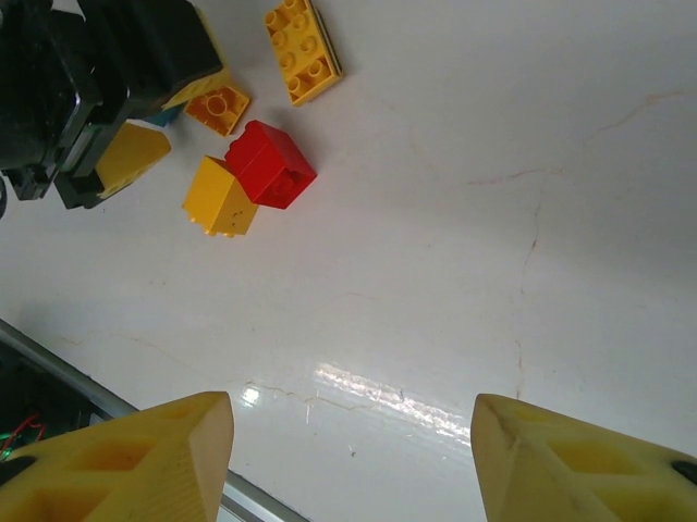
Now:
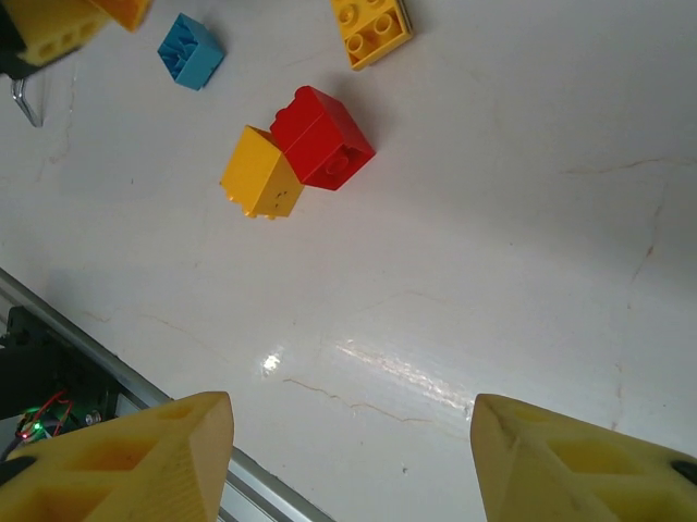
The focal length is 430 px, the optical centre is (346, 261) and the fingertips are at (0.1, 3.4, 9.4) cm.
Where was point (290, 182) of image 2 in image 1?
[243, 202]
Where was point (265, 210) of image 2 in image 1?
[223, 228]
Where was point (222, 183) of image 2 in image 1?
[184, 206]
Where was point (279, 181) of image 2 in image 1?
[234, 201]
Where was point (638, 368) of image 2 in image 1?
[533, 342]
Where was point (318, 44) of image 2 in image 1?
[265, 85]
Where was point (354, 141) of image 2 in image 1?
[296, 165]
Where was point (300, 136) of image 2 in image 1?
[250, 162]
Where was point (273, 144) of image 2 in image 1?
[228, 170]
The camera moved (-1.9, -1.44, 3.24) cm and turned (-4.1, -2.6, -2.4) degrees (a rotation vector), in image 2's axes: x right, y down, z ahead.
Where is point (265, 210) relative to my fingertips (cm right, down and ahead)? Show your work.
Match in image 1: (223, 228)
Lens distortion: small
Without the rotation = (223, 228) rotated by (4.1, 2.6, 2.4) degrees = (245, 193)
Disparity in x = 245 − 265 = -20 px
Pixels from centre = 245 − 346 = -101 px
Depth = (focal length × move right − pixels from centre × move ahead) ÷ disparity = (430 × (-1.9) − (-101) × 3.24) ÷ (-20) = (-817 − (-327.24)) ÷ (-20) = -489.76 ÷ (-20) = 24.5 cm
Right of the camera = (x − centre x) × depth ÷ focal length = (265 − 346) × 24.5 ÷ 430 = -4.6 cm
Down from the camera = (y − centre y) × depth ÷ focal length = (210 − 261) × 24.5 ÷ 430 = -2.9 cm
Offset = (right, down, depth) − fingertips = (-4.6, -2.9, 24.5) − (0.1, 3.4, 9.4) = (-4.7, -6.3, 15.1) cm
Between the fingers? no
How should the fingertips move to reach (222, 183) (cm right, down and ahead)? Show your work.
Match in image 1: (184, 206)
Lens distortion: small
Without the rotation = (184, 206) rotated by (4.1, 2.6, 2.4) degrees = (207, 169)
Disparity in x = 207 − 222 = -15 px
Pixels from centre = 207 − 346 = -139 px
Depth = (focal length × move right − pixels from centre × move ahead) ÷ disparity = (430 × (-1.9) − (-139) × 3.24) ÷ (-15) = (-817 − (-450.36)) ÷ (-15) = -366.64 ÷ (-15) = 24.4 cm
Right of the camera = (x − centre x) × depth ÷ focal length = (222 − 346) × 24.4 ÷ 430 = -7.0 cm
Down from the camera = (y − centre y) × depth ÷ focal length = (183 − 261) × 24.4 ÷ 430 = -4.4 cm
Offset = (right, down, depth) − fingertips = (-7.0, -4.4, 24.4) − (0.1, 3.4, 9.4) = (-7.1, -7.8, 15.0) cm
Between the fingers? no
